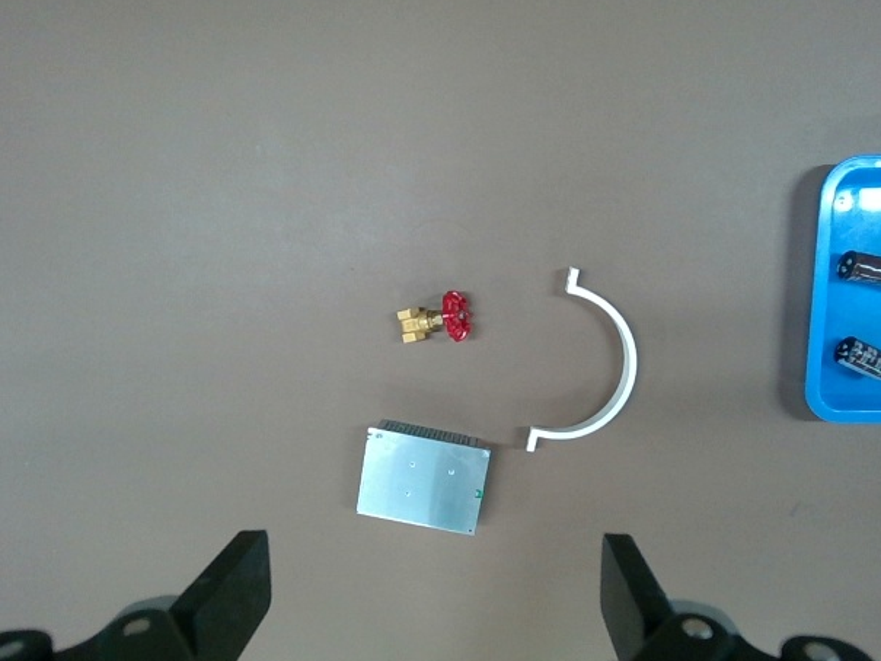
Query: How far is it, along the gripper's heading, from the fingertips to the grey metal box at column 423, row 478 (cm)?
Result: Roughly 42.7 centimetres ahead of the tips.
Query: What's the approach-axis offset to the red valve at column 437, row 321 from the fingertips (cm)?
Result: 42.7 centimetres forward.
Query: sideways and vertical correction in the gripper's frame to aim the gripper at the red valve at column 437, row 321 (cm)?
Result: To line the gripper up with the red valve at column 437, row 321 in its own frame, it should move 2.5 centimetres to the left and 5.6 centimetres up.
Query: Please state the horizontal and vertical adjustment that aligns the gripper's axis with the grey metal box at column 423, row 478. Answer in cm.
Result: Go 4.1 centimetres to the left and 11.0 centimetres down.
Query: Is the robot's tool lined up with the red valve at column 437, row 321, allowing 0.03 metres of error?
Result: no
